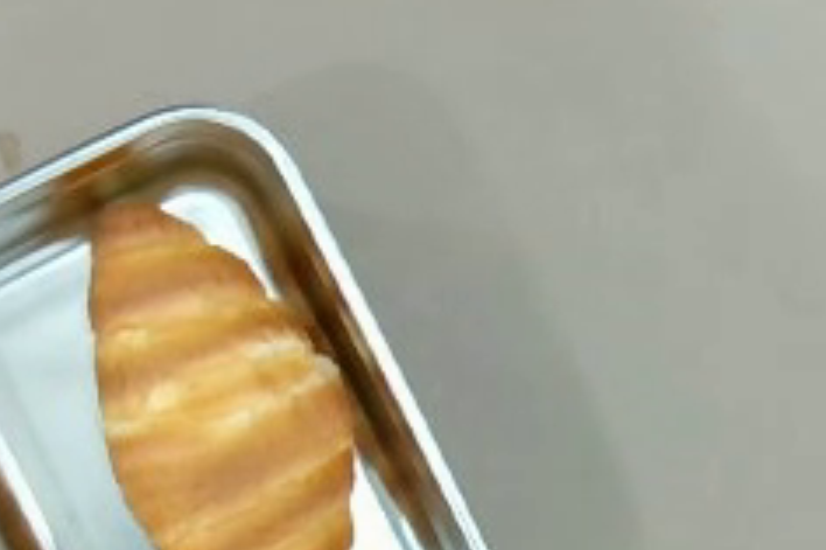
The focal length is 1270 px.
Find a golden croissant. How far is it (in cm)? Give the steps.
Location: (225, 408)
Edge pixels: (110, 454), (350, 424)
Span in pixels = sqrt((350 - 110)**2 + (454 - 424)**2) = 242 px
Real span ~ 6.7 cm
Depth = focal length * real span / span in pixels = 1270 * 6.7 / 242 = 35.2 cm
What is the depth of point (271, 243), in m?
0.37
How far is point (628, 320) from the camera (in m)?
0.40
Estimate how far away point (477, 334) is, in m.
0.39
